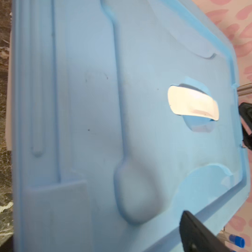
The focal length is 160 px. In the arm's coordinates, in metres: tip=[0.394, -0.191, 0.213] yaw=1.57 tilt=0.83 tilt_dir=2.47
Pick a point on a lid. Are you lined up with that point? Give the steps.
Lid: pixel (111, 111)
Going straight down, the gripper lands at: (109, 221)
Error right in the image ≈ 0.001 m
Error up in the image ≈ 0.062 m
Image right, in the arm's axes = (cos(yaw), sin(yaw)) = (cos(1.57), sin(1.57)) = (0.001, 1.000)
Image up, in the arm's axes = (-sin(yaw), cos(yaw)) = (-1.000, 0.001)
Move = error right × image right + error up × image up = 0.001 × (0.001, 1.000) + 0.062 × (-1.000, 0.001) = (-0.062, 0.001) m
New position = tip + move = (0.394, -0.191) + (-0.062, 0.001) = (0.332, -0.190) m
Length of the move = √((-0.062)² + 0.001²) = 0.062 m
Lined up (within 0.02 m)? 0.062 ≥ 0.02, so no
